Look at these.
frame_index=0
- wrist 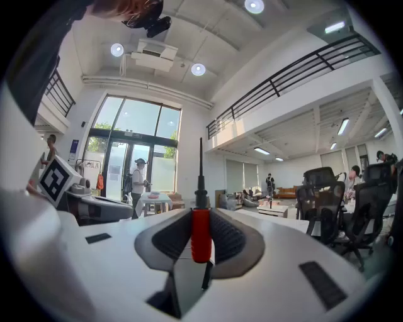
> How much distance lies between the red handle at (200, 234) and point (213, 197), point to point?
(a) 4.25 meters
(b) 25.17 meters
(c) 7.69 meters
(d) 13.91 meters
a
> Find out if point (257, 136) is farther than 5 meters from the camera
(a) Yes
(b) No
b
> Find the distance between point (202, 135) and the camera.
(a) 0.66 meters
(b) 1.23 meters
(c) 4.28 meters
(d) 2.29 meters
c
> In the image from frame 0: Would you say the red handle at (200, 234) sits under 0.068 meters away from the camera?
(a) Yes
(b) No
b
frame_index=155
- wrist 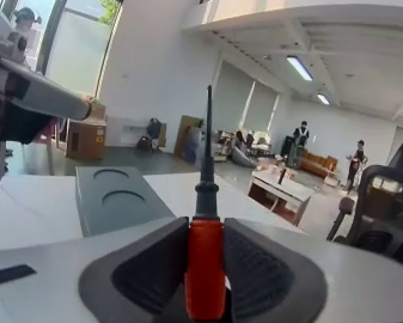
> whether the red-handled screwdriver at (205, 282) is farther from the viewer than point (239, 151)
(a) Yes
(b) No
b
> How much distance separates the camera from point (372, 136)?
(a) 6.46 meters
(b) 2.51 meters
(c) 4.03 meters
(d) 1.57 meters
c
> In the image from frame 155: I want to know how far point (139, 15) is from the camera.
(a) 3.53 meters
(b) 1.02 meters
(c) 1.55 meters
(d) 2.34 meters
d
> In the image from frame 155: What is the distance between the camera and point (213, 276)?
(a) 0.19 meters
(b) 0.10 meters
b
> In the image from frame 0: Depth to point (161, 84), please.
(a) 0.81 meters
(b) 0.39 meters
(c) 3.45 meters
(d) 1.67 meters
c
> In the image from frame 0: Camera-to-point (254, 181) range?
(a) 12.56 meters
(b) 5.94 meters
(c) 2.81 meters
b
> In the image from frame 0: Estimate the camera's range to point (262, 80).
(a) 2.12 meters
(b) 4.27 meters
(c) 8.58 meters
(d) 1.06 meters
a
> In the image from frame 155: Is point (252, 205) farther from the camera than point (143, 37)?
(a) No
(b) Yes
a
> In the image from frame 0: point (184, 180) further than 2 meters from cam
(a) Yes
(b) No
a
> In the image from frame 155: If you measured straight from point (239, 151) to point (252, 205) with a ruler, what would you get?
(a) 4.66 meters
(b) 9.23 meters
a
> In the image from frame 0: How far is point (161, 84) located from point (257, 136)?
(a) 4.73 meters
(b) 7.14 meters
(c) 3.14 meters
a
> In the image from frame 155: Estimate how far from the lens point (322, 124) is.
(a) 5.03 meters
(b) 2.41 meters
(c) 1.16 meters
a
